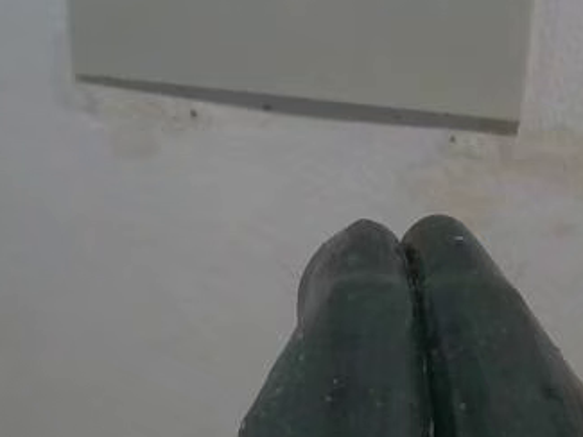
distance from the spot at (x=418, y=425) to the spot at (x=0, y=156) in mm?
489 mm

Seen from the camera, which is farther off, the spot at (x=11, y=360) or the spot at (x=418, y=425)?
The spot at (x=11, y=360)

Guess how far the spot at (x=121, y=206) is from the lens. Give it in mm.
478 mm

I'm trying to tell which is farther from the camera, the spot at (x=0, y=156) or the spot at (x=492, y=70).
The spot at (x=0, y=156)

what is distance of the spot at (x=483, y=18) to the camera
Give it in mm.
355 mm

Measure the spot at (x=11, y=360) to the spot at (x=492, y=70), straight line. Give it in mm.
420 mm

